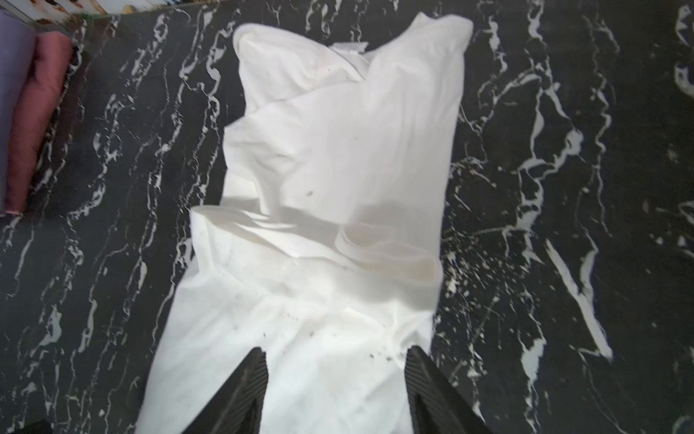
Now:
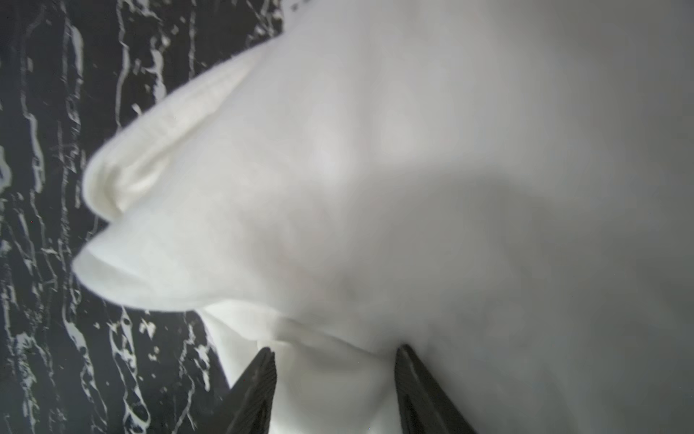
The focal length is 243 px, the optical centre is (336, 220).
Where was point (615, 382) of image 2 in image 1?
out of view
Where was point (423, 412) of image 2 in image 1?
on the gripper
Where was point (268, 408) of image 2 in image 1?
on the gripper
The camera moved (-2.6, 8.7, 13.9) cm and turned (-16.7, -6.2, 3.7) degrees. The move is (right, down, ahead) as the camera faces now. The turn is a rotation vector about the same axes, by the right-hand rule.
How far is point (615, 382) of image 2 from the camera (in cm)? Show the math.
Match in image 1: out of view, so can't triangulate
Depth ~ 8.2 cm
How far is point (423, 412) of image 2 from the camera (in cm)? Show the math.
Match in image 1: it moves with the camera, so can't triangulate
Depth ~ 6.8 cm
